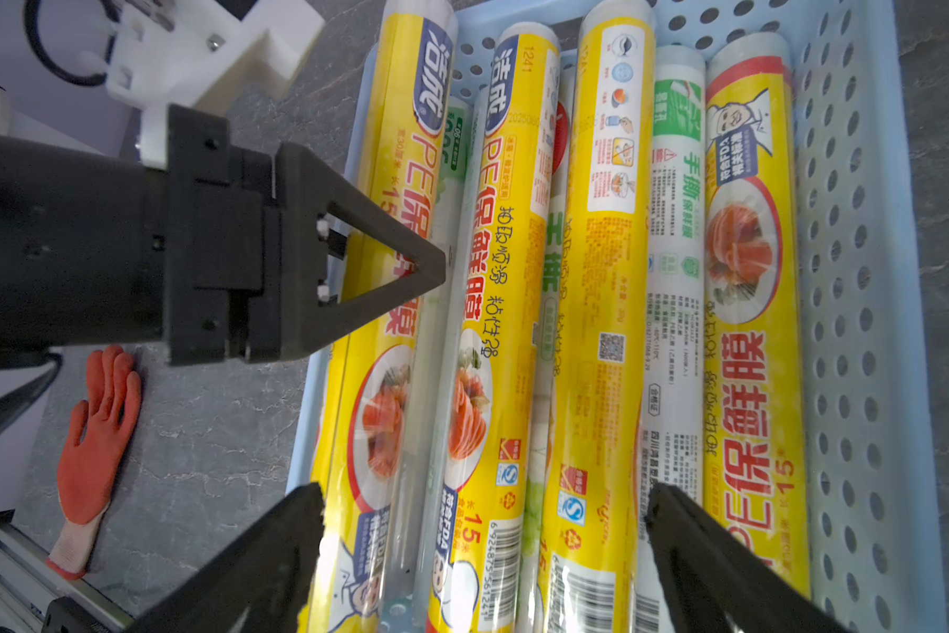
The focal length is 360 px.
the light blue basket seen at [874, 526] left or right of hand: Right
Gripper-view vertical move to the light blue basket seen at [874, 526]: Down
